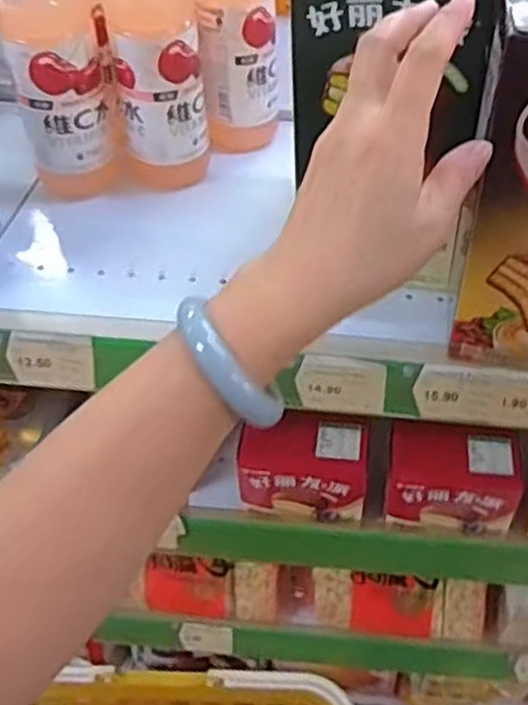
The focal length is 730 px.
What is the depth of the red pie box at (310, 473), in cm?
62.9
